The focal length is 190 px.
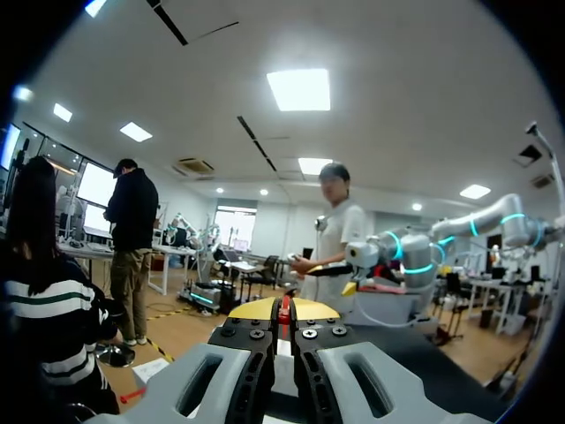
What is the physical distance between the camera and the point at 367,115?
5.886 ft

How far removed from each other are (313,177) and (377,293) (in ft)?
9.208

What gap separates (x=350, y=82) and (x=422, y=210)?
4249 millimetres

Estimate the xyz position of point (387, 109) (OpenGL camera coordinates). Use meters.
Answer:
(1.126, 1.212, -1.595)

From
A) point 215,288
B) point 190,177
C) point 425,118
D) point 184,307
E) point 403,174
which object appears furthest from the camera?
point 190,177

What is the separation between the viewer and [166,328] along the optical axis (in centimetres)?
141.5

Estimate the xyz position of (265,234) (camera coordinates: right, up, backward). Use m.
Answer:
(-0.574, -0.443, -5.042)

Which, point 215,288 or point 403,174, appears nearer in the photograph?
point 215,288

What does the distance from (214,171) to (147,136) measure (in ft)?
6.050

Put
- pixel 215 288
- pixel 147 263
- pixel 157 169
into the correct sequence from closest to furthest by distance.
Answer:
pixel 147 263
pixel 215 288
pixel 157 169

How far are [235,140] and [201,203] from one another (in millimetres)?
3477

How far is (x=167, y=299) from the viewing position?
216.6cm

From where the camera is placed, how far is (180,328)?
60.60 inches

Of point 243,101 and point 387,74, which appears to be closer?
point 387,74

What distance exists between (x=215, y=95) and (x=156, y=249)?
94.70 inches

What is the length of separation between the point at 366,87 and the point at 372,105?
271mm

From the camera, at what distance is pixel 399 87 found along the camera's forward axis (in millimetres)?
1251

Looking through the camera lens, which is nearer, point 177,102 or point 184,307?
point 177,102

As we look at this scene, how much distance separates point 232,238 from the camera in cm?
515.8

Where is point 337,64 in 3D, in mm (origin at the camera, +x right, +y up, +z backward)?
(458, 1372, -1209)

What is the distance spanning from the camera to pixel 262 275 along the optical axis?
10.064 ft

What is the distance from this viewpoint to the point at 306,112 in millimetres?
1968

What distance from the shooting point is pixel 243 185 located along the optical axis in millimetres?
4481
